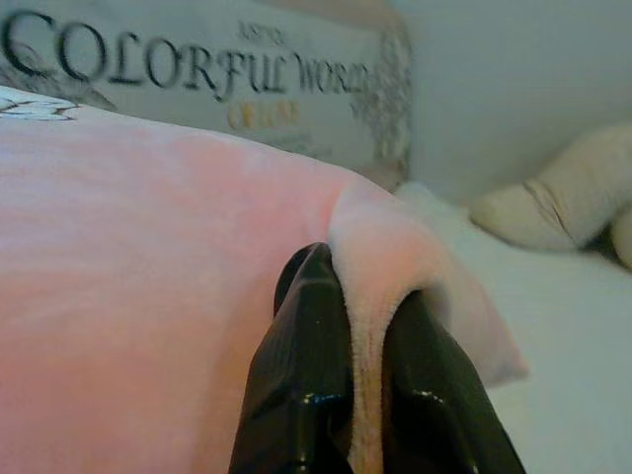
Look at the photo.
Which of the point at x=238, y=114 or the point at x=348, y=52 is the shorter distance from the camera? the point at x=238, y=114
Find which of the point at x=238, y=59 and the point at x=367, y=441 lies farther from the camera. the point at x=238, y=59
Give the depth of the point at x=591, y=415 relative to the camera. about 434 mm
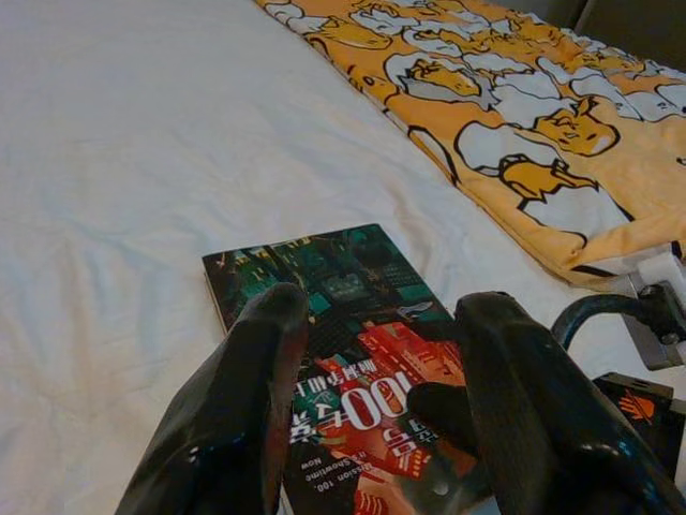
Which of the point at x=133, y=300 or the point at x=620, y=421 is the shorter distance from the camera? the point at x=620, y=421
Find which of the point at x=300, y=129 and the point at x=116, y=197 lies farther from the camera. the point at x=300, y=129
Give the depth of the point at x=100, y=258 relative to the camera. about 301 mm
